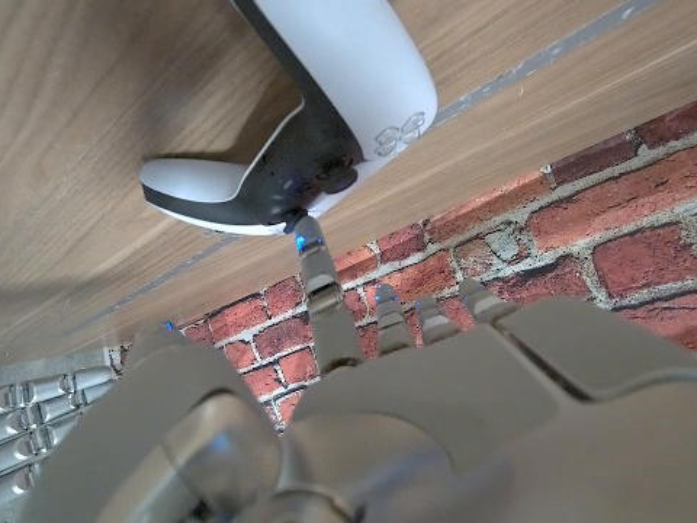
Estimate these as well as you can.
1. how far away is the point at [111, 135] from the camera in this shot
0.163 m
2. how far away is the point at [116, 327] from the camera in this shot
0.595 m
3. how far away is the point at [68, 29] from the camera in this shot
0.113 m
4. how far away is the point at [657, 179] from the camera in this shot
0.374 m
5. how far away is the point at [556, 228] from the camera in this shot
0.415 m
